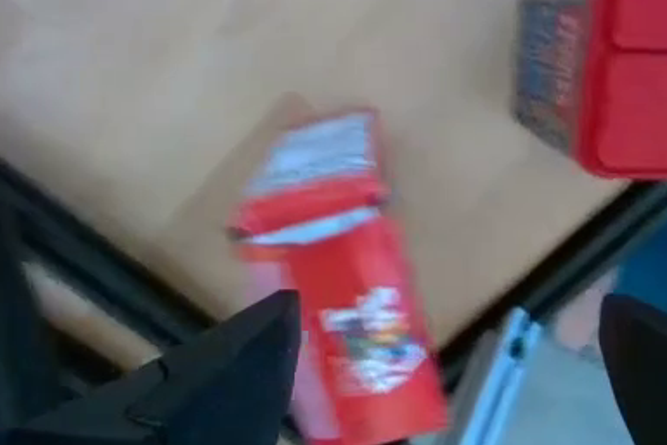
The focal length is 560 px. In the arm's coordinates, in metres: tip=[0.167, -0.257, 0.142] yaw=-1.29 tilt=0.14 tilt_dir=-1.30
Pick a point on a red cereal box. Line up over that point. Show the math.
Red cereal box: pixel (316, 231)
Going straight down, the gripper lands at: (374, 146)
Error right in the picture: about -0.025 m
Error up in the picture: about 0.008 m (measured parallel to the ground, though from here the point appears below the landing spot)
Picture right, in the arm's axes = (cos(yaw), sin(yaw)) = (cos(-1.29), sin(-1.29)) = (0.277, -0.961)
Picture up, in the arm's axes = (-sin(yaw), cos(yaw)) = (0.961, 0.277)
Move = error right * picture right + error up * picture up = -0.025 * (0.277, -0.961) + 0.008 * (0.961, 0.277) = (0.001, 0.026) m
Goal = tip + move = (0.167, -0.257) + (0.001, 0.026) = (0.168, -0.231) m
Length of the move = sqrt(0.001^2 + 0.026^2) = 0.026 m
Lined up before moving (within 0.02 m)? 0.026 >= 0.02, so no
